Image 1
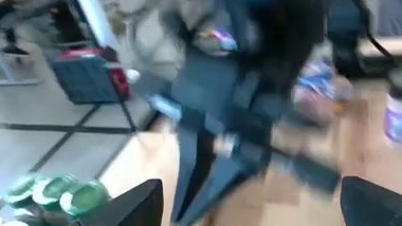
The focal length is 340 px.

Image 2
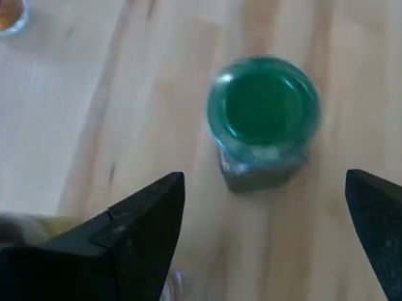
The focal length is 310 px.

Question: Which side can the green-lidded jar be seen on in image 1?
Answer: left

